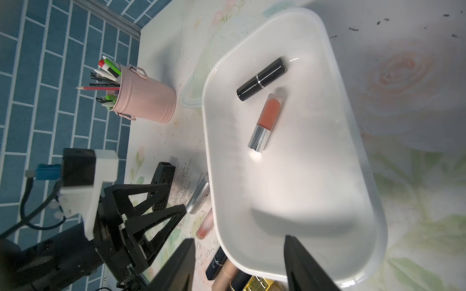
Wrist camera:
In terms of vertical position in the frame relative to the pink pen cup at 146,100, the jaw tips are further down.
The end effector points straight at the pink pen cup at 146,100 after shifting 7.7 in left and 0.8 in up.
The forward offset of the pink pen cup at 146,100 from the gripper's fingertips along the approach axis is 11.8 in.
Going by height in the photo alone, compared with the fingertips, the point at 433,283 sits lower.
